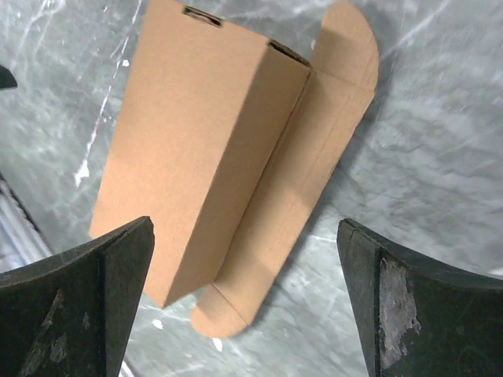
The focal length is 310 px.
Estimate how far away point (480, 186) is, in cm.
15.4
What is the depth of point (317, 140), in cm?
18.8
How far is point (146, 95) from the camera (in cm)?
19.3
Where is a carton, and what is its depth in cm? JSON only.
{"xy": [234, 129], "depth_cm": 16.3}
